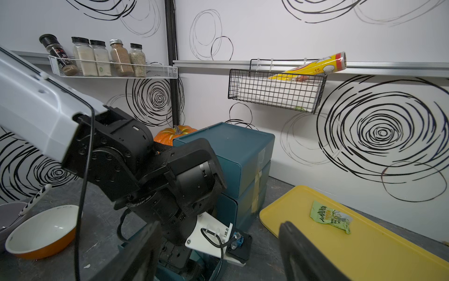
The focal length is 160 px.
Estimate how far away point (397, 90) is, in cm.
43.0
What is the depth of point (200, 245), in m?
0.224
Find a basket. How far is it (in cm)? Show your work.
Location: (295, 93)
Endpoints: (228, 88), (322, 94)
Size in the image = √((322 − 228)² + (94 − 88)²) = 94 px
True size ≈ 26.4 cm
Depth = focal length × true size ÷ size in the image = 160 × 26.4 ÷ 94 = 44.9 cm
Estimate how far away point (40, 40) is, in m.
0.459
